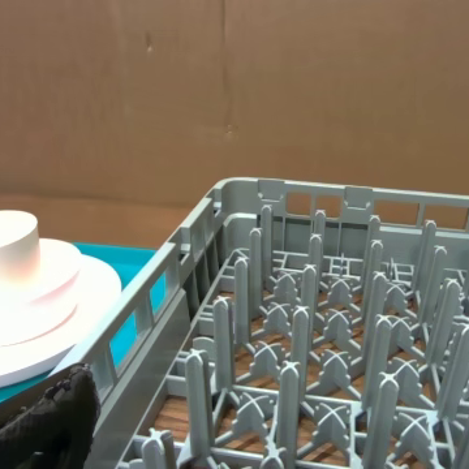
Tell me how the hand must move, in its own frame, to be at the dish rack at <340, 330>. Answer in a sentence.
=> In the gripper frame, the offset from the fingertips to the dish rack at <340, 330> is 3.6 cm right, 15.5 cm down and 22.4 cm forward.
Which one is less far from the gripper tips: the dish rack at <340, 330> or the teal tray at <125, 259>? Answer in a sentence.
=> Given the dish rack at <340, 330> and the teal tray at <125, 259>, the closer one to the gripper is the dish rack.
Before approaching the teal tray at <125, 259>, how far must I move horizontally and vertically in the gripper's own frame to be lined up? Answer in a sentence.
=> Aligning the claw with the teal tray at <125, 259> in the end effector's frame takes 19.7 cm left and 15.6 cm down.
